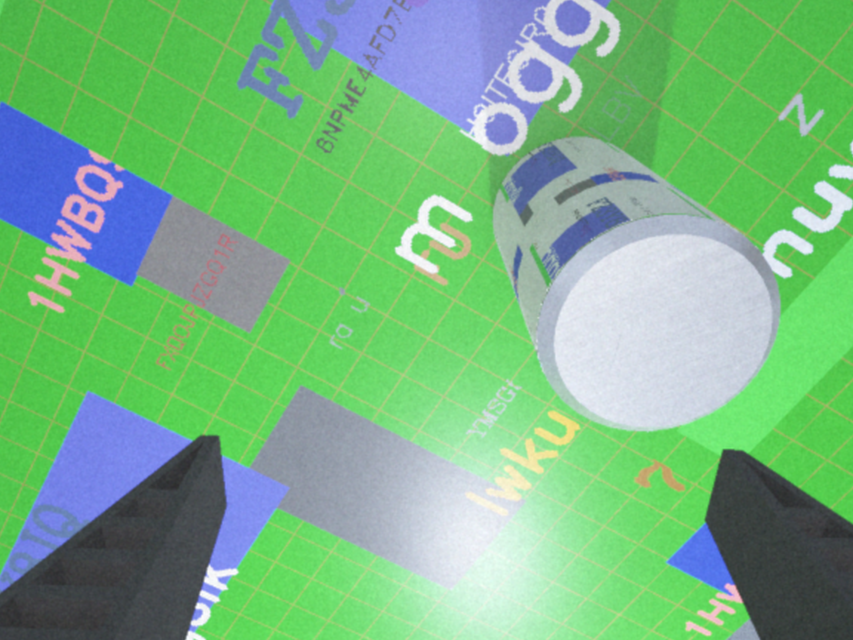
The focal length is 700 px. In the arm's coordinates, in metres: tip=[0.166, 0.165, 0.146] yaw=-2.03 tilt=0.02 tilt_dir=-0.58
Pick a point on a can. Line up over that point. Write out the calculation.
Can: at (631, 288)
Spot straight below the gripper: (430, 174)
Gap right in the image ≈ 0.050 m
Gap up in the image ≈ -0.002 m
Image right, in the arm's axes = (cos(yaw), sin(yaw)) = (cos(-2.03), sin(-2.03)) = (-0.443, -0.896)
Image up, in the arm's axes = (-sin(yaw), cos(yaw)) = (0.896, -0.443)
Move = gap right × image right + gap up × image up = 0.050 × (-0.443, -0.896) + (-0.002) × (0.896, -0.443) = (-0.024, -0.044) m
New position = tip + move = (0.166, 0.165) + (-0.024, -0.044) = (0.142, 0.121) m
Length of the move = √((-0.024)² + (-0.044)²) = 0.050 m
Lined up before moving (within 0.02 m)? 0.050 ≥ 0.02, so no
